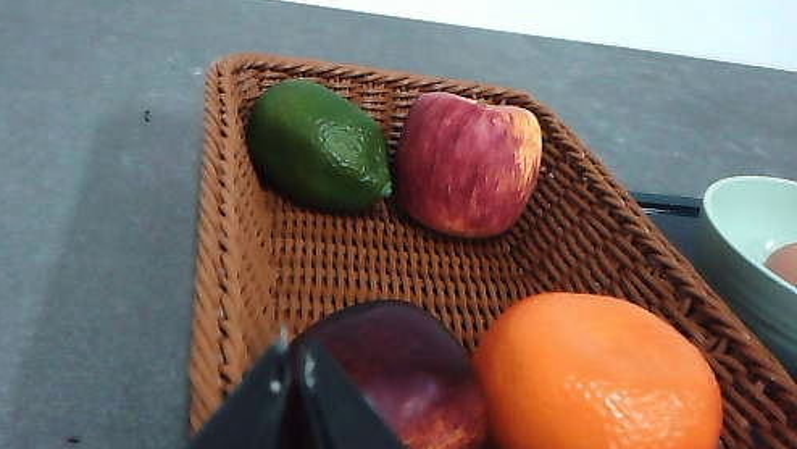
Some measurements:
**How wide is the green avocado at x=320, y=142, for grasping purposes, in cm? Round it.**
6 cm

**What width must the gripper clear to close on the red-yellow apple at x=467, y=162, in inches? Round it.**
3 in

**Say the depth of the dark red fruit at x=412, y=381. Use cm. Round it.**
21 cm

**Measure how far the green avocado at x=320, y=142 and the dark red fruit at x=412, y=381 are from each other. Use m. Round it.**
0.17 m

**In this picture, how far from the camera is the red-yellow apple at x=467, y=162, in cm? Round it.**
34 cm

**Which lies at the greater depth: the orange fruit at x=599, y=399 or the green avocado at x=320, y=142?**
The green avocado

